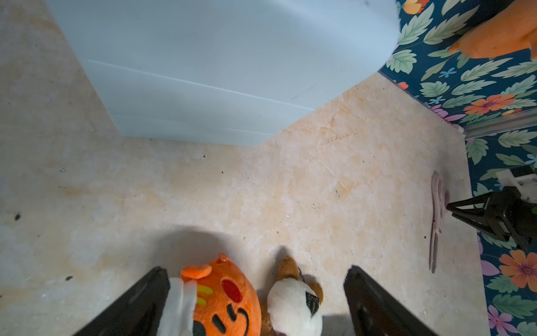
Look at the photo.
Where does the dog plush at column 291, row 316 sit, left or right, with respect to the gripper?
Right.
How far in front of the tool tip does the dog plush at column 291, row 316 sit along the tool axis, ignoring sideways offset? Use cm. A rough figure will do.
4 cm.
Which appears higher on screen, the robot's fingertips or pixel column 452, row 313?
The robot's fingertips.
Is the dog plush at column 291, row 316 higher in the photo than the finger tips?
No.
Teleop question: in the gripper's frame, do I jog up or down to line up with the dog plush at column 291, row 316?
Down.
